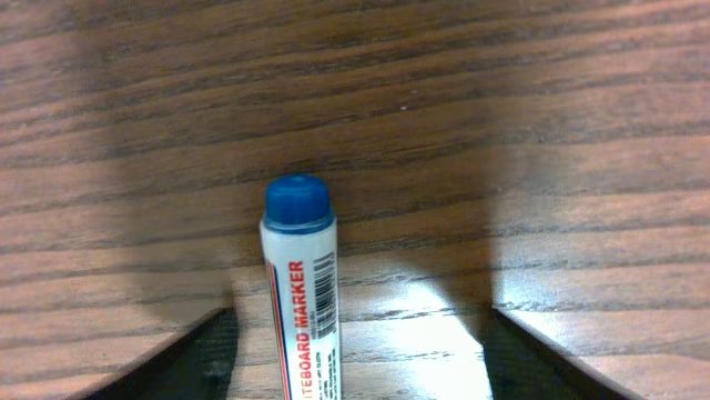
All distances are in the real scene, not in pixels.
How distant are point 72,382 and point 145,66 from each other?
9.9 cm

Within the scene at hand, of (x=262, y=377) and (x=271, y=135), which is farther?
(x=262, y=377)

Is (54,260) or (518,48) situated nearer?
(518,48)

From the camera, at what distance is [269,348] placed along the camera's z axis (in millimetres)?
101

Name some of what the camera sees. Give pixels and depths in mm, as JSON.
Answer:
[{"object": "marker", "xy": [300, 300], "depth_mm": 75}]

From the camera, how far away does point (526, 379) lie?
0.070 meters

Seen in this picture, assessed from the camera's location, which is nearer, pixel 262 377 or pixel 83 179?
pixel 83 179

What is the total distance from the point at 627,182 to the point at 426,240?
0.156ft

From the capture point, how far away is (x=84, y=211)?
0.287 feet

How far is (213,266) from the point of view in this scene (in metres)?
0.092

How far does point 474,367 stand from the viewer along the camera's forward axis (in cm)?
10.1

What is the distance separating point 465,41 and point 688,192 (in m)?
0.063

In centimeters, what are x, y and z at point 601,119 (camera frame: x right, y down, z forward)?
(5.3, -1.8, 7.7)

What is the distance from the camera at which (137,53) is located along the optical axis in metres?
0.074

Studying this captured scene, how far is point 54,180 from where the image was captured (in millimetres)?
85

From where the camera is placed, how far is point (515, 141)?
0.079 metres

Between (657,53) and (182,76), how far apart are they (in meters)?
0.098

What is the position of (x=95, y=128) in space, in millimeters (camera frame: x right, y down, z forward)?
(-59, -16, 80)
